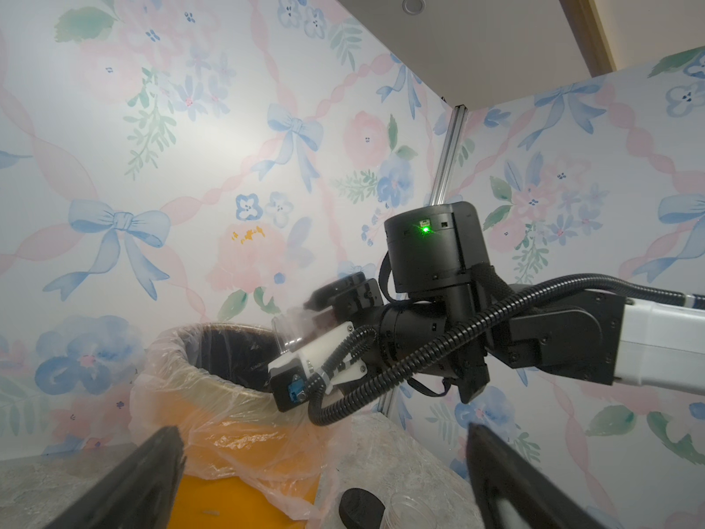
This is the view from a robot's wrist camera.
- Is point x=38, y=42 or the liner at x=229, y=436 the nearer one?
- the liner at x=229, y=436
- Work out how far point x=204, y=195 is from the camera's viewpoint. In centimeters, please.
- 56.3 centimeters
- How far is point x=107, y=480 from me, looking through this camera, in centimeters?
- 6.4 centimeters
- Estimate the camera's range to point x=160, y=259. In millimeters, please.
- 524 millimeters
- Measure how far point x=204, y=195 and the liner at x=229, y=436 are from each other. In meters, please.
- 0.451 meters
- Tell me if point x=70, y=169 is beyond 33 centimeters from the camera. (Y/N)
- Y
